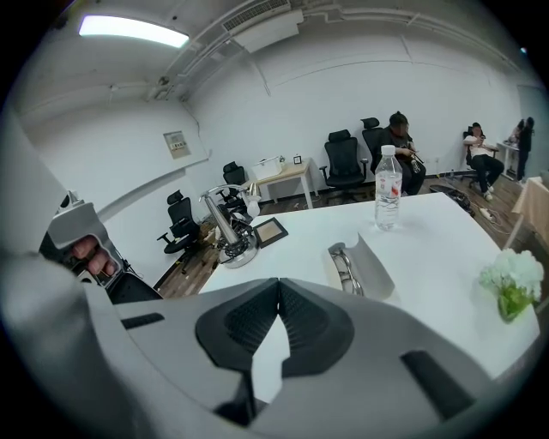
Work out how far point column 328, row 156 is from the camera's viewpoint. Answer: Approximately 2.03 m.
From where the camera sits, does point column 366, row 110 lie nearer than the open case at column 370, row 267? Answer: No.
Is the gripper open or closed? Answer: The gripper looks closed, with its two black fingertips meeting in the middle.
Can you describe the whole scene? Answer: A white table in a white-walled office holds a clear plastic bottle, a silver lamp, a dark frame, an open case with metallic items inside and a bunch of pale flowers. Behind it are black office chairs, a smaller wooden table against the wall and a few people, some of them seated. A bright ceiling light shines overhead, and the floor is wood-coloured.
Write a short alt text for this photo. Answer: Fisheye view from a gripper over a white table in an office, with people sitting in the background.
